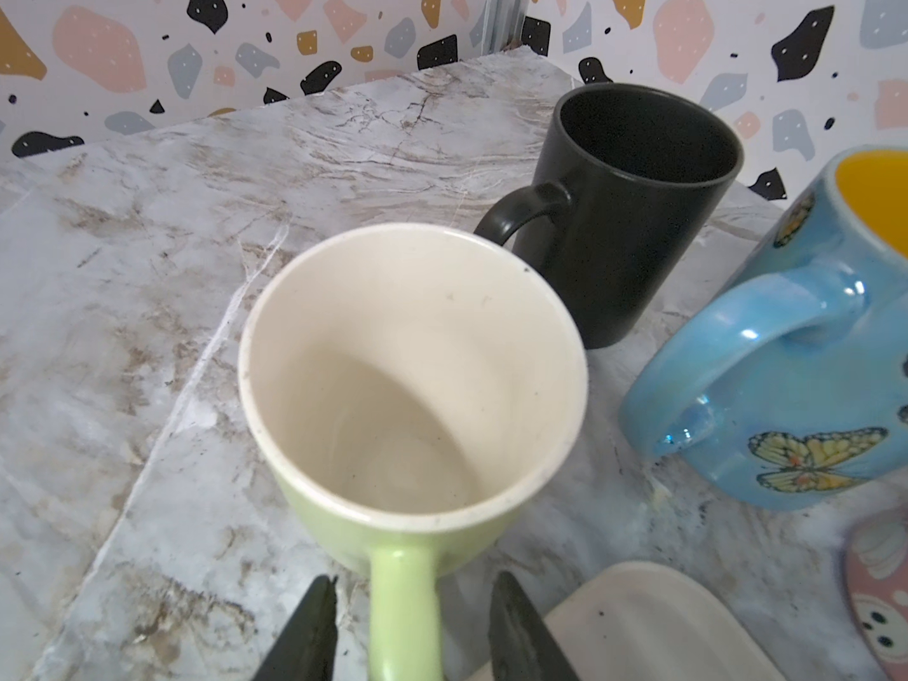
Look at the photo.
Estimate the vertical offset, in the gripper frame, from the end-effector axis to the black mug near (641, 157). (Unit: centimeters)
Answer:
7.1 cm up
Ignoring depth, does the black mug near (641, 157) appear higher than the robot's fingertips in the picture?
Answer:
yes
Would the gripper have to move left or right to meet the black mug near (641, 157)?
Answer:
right
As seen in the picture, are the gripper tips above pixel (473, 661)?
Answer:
yes
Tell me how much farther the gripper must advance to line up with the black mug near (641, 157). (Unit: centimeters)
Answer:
18.1 cm
